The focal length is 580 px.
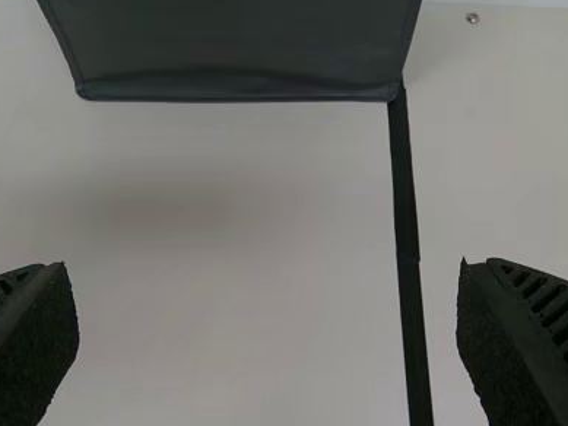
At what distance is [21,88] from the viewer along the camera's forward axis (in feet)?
1.784

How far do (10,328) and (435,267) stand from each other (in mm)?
409

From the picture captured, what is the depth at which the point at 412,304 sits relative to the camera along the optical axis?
0.450 m

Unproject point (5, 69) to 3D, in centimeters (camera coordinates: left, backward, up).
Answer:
(26.2, -55.4, 13.5)

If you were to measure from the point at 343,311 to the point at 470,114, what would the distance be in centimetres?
23.1

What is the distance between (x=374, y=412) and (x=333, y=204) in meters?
0.173

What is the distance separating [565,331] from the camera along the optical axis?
87mm

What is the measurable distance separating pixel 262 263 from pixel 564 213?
26.6cm

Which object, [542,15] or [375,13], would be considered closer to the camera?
[375,13]

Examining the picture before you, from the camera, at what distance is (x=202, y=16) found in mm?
445

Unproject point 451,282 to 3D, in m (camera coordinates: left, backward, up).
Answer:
(-0.137, -0.459, -0.056)

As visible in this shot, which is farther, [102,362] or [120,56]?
[120,56]

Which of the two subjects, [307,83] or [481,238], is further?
[307,83]

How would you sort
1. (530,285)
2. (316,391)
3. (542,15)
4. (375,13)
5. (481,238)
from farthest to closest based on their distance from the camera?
(542,15) → (481,238) → (375,13) → (316,391) → (530,285)

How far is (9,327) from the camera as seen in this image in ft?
0.302

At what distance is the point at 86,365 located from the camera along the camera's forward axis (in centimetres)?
42.5

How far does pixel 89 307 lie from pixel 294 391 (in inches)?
6.72

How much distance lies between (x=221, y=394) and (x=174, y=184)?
183 millimetres

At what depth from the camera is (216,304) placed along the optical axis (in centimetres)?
44.8

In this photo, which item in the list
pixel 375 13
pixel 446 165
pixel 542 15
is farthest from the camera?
pixel 542 15

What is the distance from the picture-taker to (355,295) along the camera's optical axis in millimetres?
452

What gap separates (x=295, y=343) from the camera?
1.423ft

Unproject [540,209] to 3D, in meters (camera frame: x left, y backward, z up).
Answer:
(-0.224, -0.490, 0.003)
